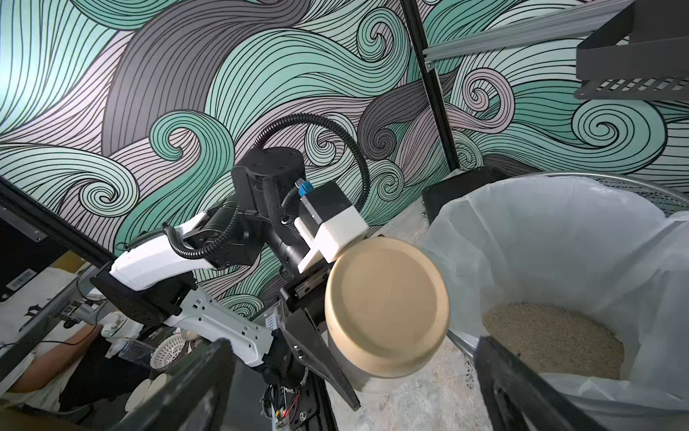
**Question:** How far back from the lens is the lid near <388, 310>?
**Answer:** That's 14.5 centimeters.

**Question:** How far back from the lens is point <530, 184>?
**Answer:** That's 34.0 centimeters.

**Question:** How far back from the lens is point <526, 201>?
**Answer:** That's 35.0 centimeters.

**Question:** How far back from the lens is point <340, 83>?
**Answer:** That's 70.6 centimeters.

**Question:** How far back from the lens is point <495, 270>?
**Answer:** That's 42.2 centimeters.

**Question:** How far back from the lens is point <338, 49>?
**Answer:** That's 67.1 centimeters.

